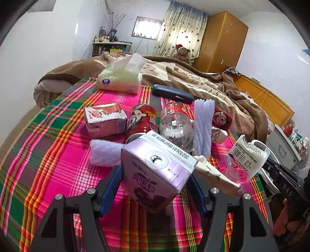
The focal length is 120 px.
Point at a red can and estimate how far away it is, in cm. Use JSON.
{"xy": [143, 120], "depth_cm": 17.7}
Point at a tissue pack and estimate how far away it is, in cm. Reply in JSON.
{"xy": [120, 77], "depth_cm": 31.8}
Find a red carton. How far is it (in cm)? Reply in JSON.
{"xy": [105, 120], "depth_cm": 17.9}
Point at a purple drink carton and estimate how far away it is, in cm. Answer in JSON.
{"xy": [157, 170], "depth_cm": 7.9}
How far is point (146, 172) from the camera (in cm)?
8.3
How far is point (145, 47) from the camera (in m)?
2.019
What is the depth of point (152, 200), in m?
0.094
